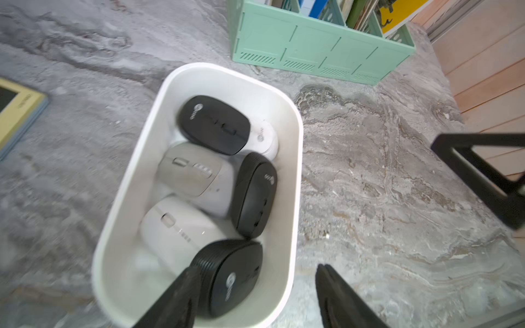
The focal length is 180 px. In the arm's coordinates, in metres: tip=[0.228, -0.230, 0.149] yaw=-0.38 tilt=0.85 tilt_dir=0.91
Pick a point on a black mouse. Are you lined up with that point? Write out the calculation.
Black mouse: pixel (235, 272)
Going straight down, the gripper lands at: (231, 257)
Offset right in the image ≈ 0.006 m
Offset up in the image ≈ -0.013 m
Image right, in the arm's axes = (cos(yaw), sin(yaw)) = (cos(-0.38), sin(-0.38)) = (0.929, -0.371)
Image up, in the arm's axes = (-sin(yaw), cos(yaw)) = (0.371, 0.929)
Move = offset right · image right + offset up · image up = 0.006 · (0.929, -0.371) + (-0.013) · (0.371, 0.929) = (0.001, -0.014) m
New position = tip + move = (0.228, -0.230) + (0.001, -0.014) = (0.229, -0.244) m
Distance to move = √(0.001² + (-0.014)²) = 0.014 m
Lined up (within 0.02 m)? 0.014 < 0.02, so yes
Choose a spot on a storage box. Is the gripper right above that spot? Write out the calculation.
Storage box: pixel (297, 170)
Going straight down, the gripper lands at: (231, 257)
Offset right in the image ≈ 0.069 m
Offset up in the image ≈ 0.083 m
Image right, in the arm's axes = (cos(yaw), sin(yaw)) = (cos(-0.38), sin(-0.38)) = (0.929, -0.371)
Image up, in the arm's axes = (-sin(yaw), cos(yaw)) = (0.371, 0.929)
Move = offset right · image right + offset up · image up = 0.069 · (0.929, -0.371) + 0.083 · (0.371, 0.929) = (0.095, 0.052) m
New position = tip + move = (0.228, -0.230) + (0.095, 0.052) = (0.323, -0.178) m
Distance to move = √(0.095² + 0.052²) = 0.108 m
Lined up (within 0.02 m)? 0.108 ≥ 0.02, so no
